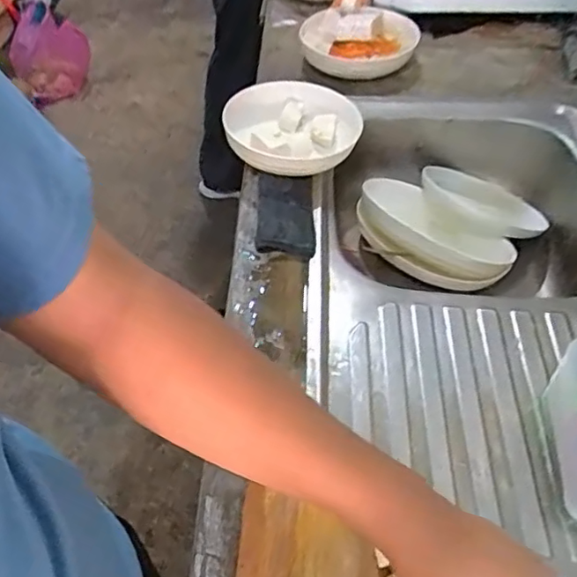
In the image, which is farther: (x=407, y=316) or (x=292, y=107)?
(x=292, y=107)

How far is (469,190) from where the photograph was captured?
1007 millimetres

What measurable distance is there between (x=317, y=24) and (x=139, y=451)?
1013 mm

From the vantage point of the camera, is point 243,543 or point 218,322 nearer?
point 218,322

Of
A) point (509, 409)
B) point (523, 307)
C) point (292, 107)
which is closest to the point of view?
point (509, 409)

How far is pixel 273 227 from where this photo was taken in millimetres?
759

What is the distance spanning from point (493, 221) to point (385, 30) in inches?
16.51

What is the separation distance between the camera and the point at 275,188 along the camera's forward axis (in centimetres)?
80.5

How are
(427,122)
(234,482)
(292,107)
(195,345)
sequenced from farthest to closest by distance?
(427,122) → (292,107) → (234,482) → (195,345)

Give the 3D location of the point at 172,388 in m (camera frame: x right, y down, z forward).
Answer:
(-0.071, 0.061, 0.329)

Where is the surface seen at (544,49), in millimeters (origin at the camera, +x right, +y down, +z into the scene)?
(405, -381, 1103)

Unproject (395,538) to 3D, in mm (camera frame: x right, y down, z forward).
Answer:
(55, 136, 305)

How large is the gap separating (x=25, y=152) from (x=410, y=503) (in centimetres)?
26.3

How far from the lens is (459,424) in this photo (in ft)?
1.998

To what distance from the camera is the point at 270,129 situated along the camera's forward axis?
866 millimetres

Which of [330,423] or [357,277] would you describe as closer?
[330,423]

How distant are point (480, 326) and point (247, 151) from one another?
36.6cm

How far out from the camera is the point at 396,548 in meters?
0.306

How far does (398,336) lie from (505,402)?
12.6cm

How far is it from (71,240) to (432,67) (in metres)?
0.926

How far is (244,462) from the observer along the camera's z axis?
33.5cm

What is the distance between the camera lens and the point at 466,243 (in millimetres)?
905

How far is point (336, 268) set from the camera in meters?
0.723
